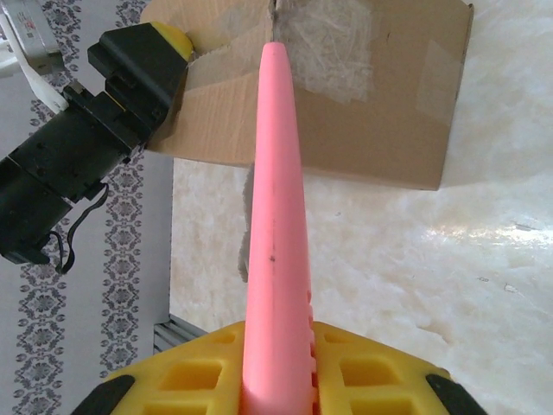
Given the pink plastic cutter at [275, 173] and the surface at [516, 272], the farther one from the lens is the surface at [516, 272].
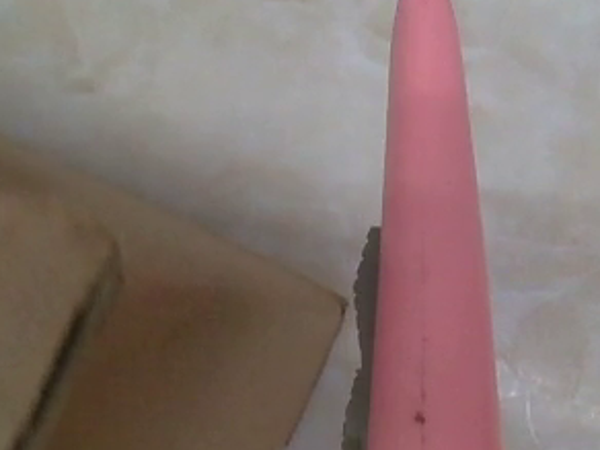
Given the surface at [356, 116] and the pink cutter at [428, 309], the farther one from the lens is the surface at [356, 116].
